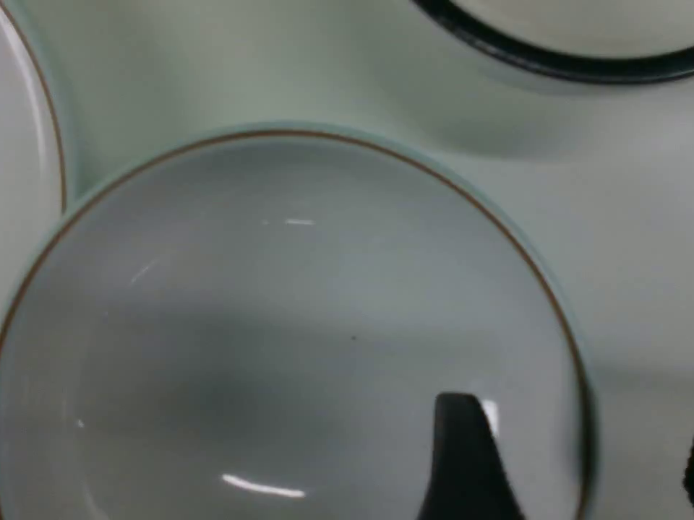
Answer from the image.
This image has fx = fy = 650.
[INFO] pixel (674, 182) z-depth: 18.9 cm
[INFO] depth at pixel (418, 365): 18.5 cm
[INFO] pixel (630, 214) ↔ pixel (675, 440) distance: 6.5 cm
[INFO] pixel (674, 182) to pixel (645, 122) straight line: 1.9 cm
